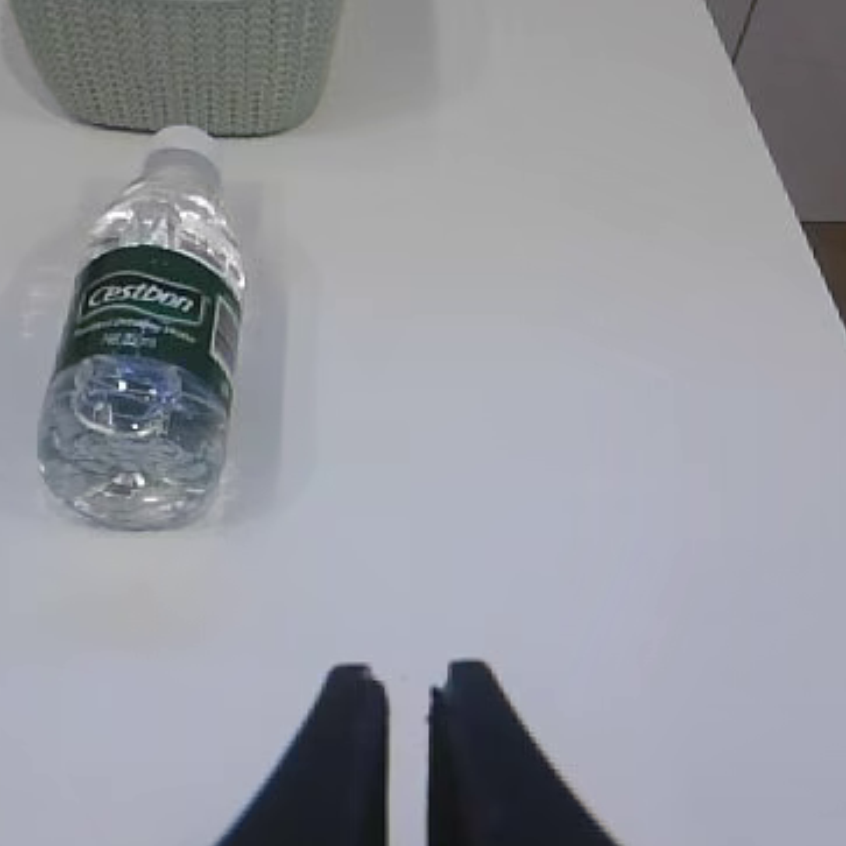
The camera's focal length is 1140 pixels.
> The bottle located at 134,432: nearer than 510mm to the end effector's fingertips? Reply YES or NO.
YES.
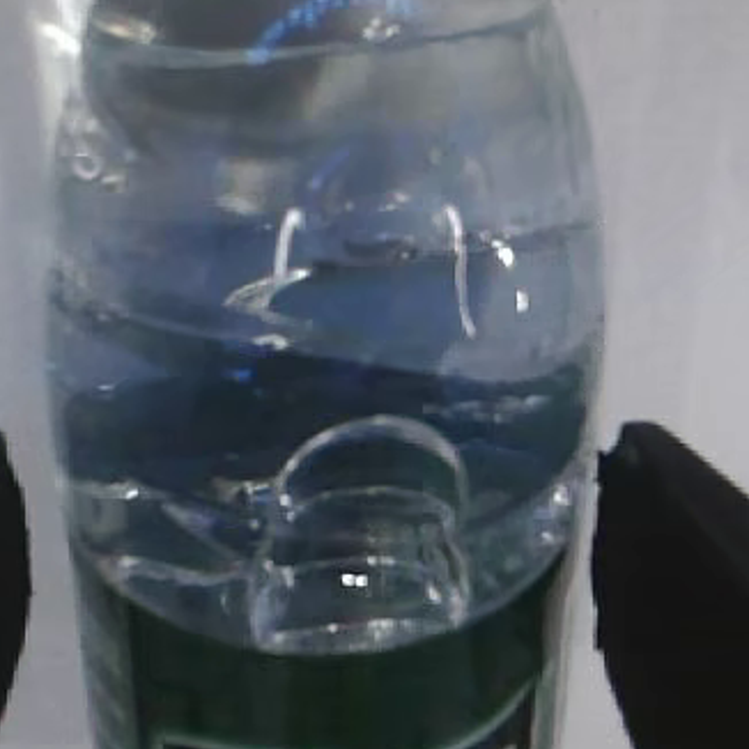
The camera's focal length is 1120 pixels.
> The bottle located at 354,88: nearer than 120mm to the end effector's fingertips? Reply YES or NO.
YES.
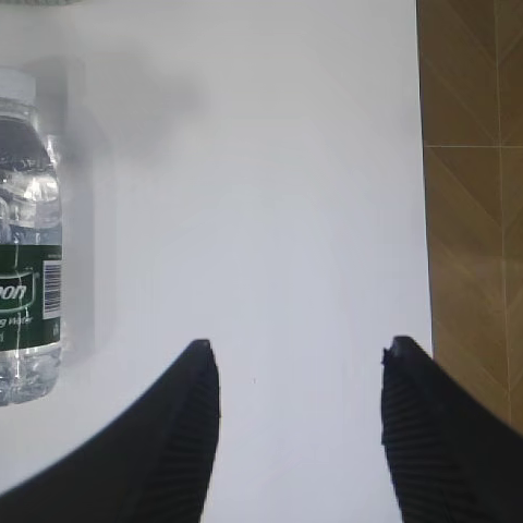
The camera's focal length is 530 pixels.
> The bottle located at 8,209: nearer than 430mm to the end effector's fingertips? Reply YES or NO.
YES.
